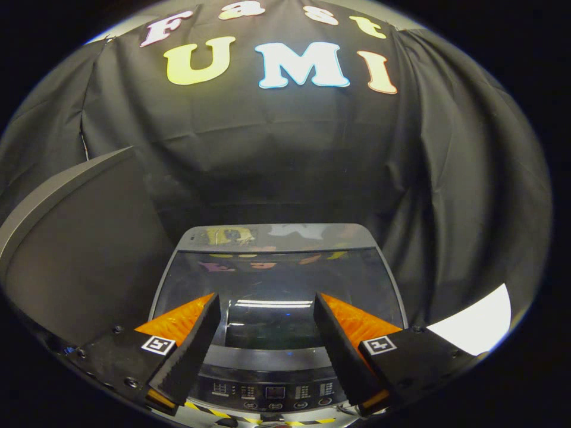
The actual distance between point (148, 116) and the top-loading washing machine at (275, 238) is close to 0.808 m.
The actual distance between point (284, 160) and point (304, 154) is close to 0.085 m.
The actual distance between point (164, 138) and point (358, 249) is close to 0.842 m.
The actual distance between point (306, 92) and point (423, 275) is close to 1.045 m.
